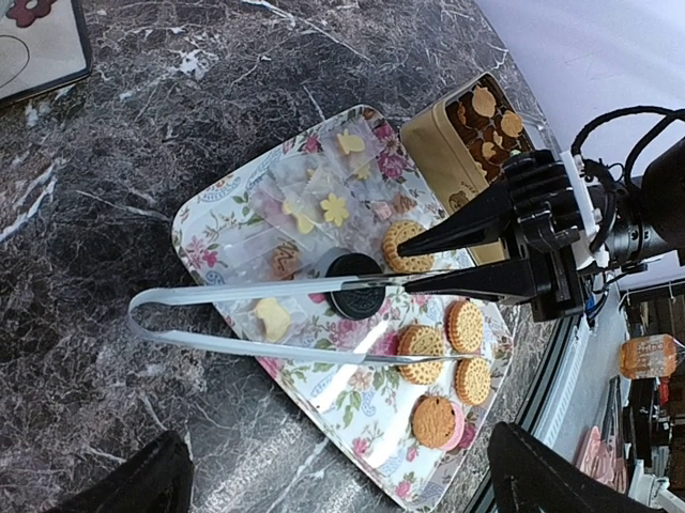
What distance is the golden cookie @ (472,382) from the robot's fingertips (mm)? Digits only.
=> 253
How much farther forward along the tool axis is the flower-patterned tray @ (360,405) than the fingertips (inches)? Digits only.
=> 4.7
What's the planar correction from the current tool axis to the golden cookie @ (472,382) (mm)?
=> right by 123, then down by 140
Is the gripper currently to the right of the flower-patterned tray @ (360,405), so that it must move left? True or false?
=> false
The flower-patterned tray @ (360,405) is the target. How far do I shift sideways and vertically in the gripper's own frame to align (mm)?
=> right by 16, then down by 107
